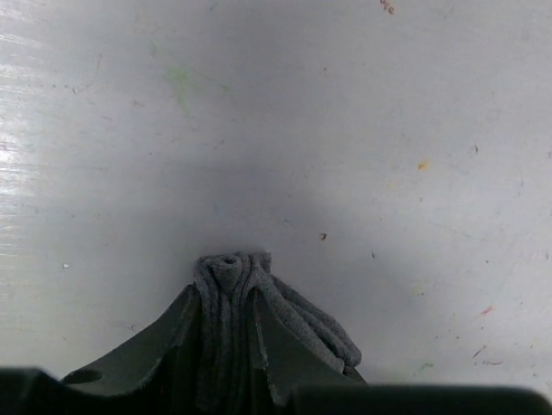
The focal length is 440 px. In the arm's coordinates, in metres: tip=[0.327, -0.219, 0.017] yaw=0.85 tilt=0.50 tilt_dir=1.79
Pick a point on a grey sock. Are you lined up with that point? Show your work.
Grey sock: pixel (229, 331)
Where the gripper would land: (226, 296)
Error right in the image ≈ -0.002 m
Error up in the image ≈ -0.007 m
Image right, in the arm's axes = (cos(yaw), sin(yaw)) = (cos(0.85), sin(0.85)) = (0.660, 0.751)
Image up, in the arm's axes = (-sin(yaw), cos(yaw)) = (-0.751, 0.660)
Move = error right * image right + error up * image up = -0.002 * (0.660, 0.751) + (-0.007) * (-0.751, 0.660) = (0.004, -0.006) m
Goal = tip + move = (0.327, -0.219) + (0.004, -0.006) = (0.331, -0.225) m
Distance to move = sqrt(0.004^2 + (-0.006)^2) = 0.007 m
Lined up (within 0.02 m)? 0.007 < 0.02, so yes
